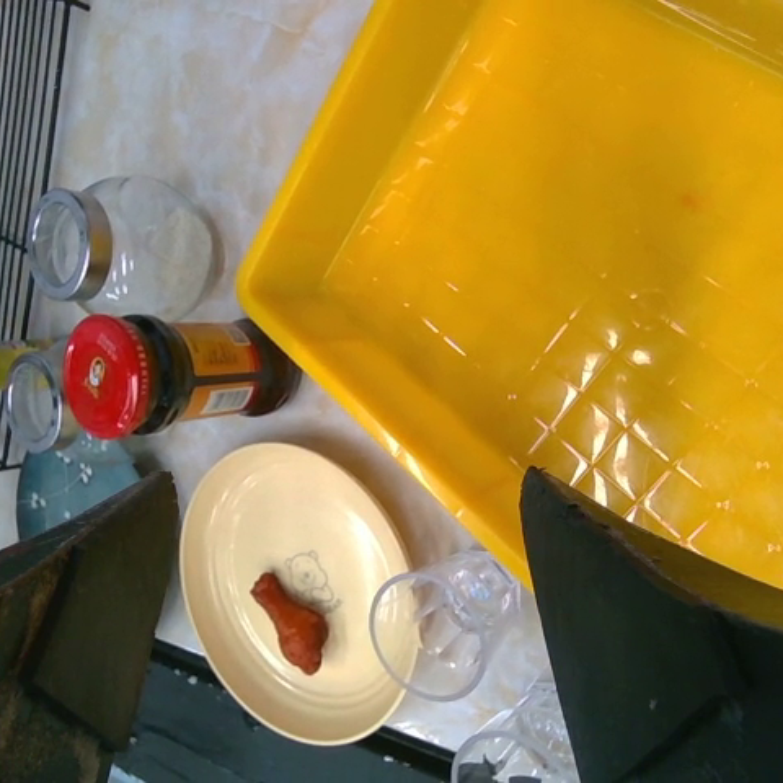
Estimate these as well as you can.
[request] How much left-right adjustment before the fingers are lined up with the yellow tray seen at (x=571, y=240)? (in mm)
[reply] 109 mm right.
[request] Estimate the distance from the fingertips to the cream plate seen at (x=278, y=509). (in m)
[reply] 0.303 m.
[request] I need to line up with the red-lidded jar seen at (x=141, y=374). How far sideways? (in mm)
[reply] 109 mm left.
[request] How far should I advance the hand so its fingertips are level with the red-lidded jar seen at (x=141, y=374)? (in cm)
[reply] 13.4 cm.
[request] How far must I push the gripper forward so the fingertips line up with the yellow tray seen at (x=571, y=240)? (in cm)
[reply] 19.0 cm.
